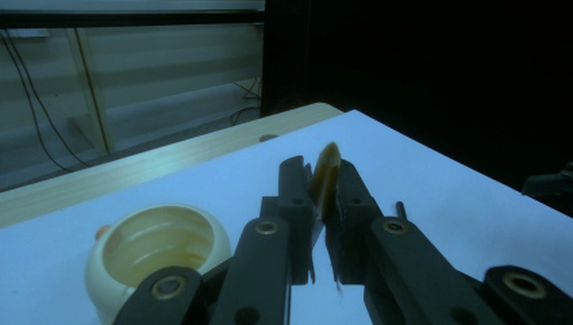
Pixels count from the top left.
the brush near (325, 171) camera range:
3.4 inches
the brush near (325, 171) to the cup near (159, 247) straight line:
9.0 inches
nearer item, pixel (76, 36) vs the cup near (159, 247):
The cup near (159, 247)
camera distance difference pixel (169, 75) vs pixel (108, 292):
52.9 inches
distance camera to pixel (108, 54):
50.4 inches
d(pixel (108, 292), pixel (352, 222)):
7.2 inches
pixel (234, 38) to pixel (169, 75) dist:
17.5 inches
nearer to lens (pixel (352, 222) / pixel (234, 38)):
Pixel (352, 222)
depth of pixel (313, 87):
61.8 inches
